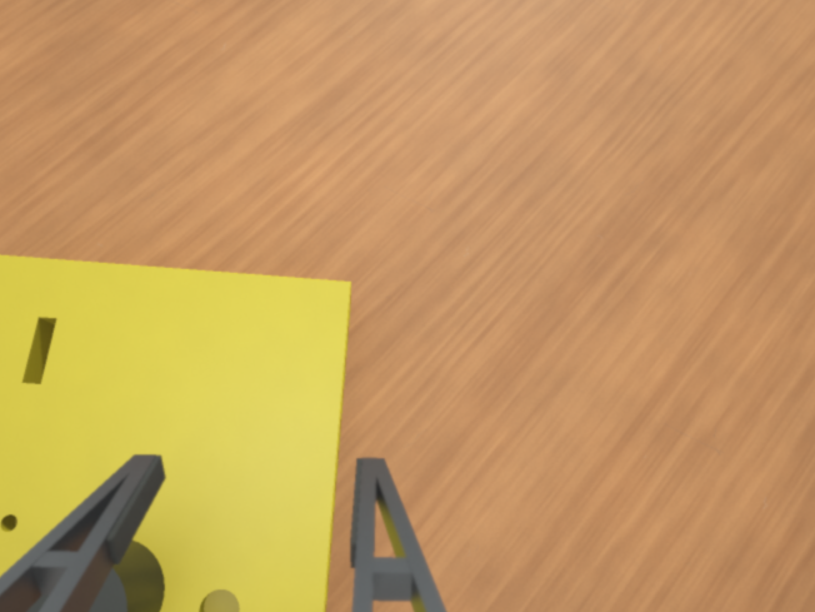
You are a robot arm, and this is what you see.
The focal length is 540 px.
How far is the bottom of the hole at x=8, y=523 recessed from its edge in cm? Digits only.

0.8

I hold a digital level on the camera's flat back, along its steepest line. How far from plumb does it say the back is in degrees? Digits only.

71

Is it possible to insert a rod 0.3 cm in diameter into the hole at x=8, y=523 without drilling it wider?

yes

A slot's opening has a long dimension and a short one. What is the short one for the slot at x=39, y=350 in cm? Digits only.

0.7

